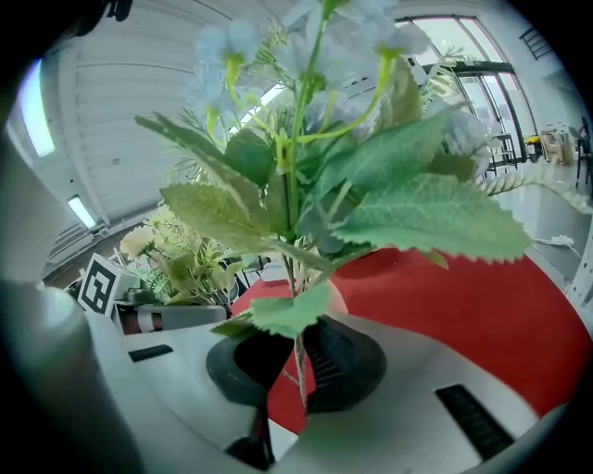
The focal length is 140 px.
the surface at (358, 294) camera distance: 272 mm
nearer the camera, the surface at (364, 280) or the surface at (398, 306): the surface at (398, 306)
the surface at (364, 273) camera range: 324 mm
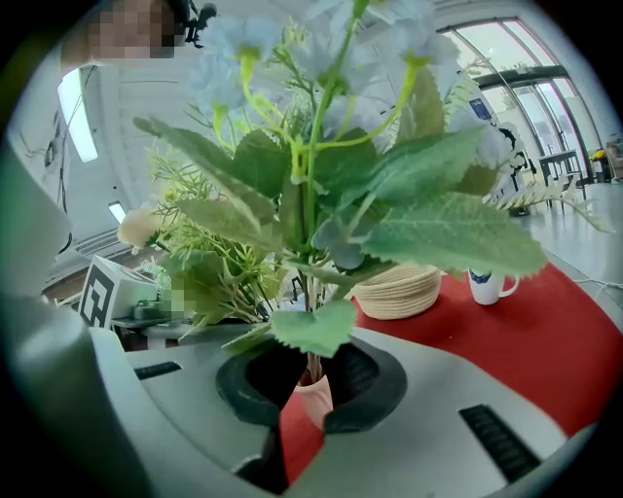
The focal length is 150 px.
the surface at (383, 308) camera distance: 295 mm
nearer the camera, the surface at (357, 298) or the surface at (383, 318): the surface at (383, 318)
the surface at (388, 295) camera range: 283 mm
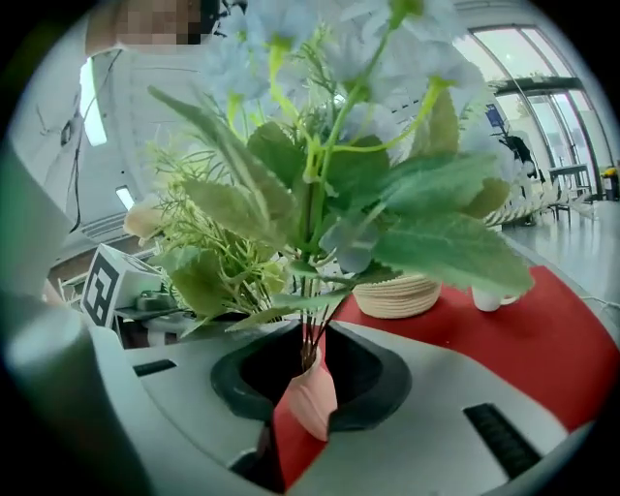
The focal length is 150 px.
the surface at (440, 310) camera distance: 234 mm
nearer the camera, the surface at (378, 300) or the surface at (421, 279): the surface at (421, 279)
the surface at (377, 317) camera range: 297 mm
